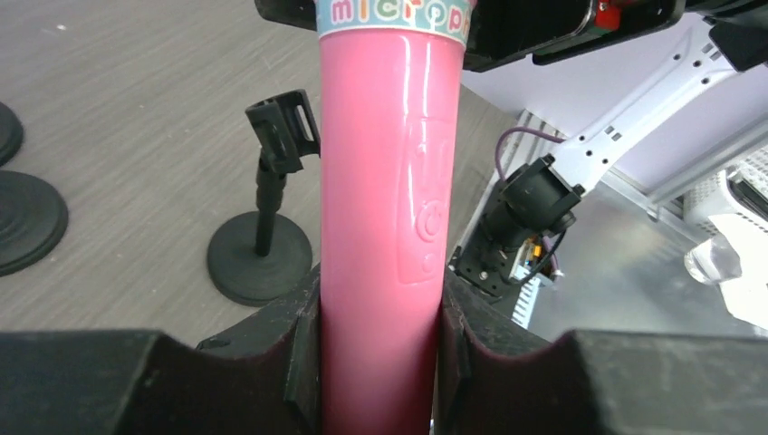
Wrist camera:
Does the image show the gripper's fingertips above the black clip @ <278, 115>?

No.

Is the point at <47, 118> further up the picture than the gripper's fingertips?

Yes.

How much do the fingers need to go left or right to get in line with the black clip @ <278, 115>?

Left: 6.3 centimetres.

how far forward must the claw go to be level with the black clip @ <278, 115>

12.3 centimetres.

